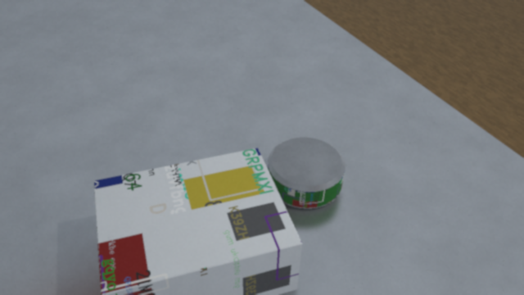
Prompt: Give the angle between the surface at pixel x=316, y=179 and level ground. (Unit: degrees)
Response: 0°

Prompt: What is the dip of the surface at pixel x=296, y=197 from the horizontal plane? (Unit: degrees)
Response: 90°

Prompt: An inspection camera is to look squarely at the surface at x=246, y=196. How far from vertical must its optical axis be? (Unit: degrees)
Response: 0°

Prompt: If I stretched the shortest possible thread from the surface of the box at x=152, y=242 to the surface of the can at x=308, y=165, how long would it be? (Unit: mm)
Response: 15 mm

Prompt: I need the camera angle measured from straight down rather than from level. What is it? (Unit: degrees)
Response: 48°

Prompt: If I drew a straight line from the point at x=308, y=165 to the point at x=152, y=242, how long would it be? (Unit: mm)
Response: 194 mm

